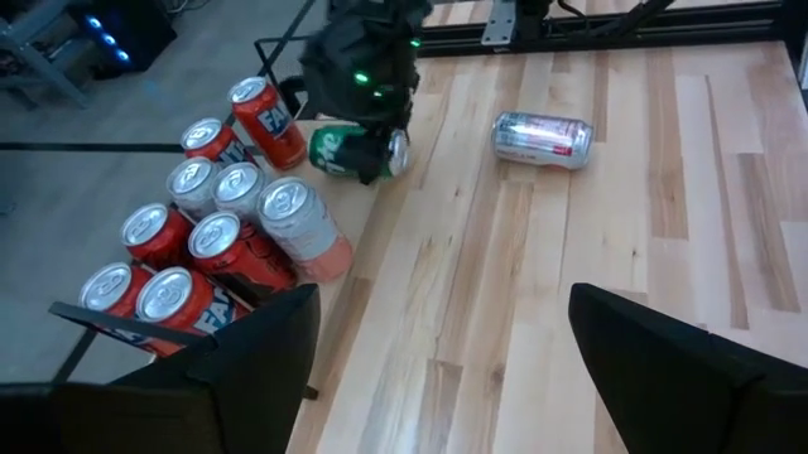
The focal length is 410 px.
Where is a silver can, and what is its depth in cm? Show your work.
Pixel: (190, 183)
Edges: (188, 215), (196, 157)
Apparent size = sqrt((196 - 188)^2 + (215 - 157)^2) = 59 px
True size ≈ 6.9 cm
Depth = focal length * true size / apparent size = 410 * 6.9 / 59 = 47.9 cm
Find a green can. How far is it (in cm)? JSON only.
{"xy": [330, 136], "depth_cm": 46.6}
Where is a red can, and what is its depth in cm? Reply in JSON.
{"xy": [155, 231], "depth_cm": 41.8}
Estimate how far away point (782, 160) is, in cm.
48.8
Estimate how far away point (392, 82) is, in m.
0.402
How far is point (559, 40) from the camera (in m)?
0.685
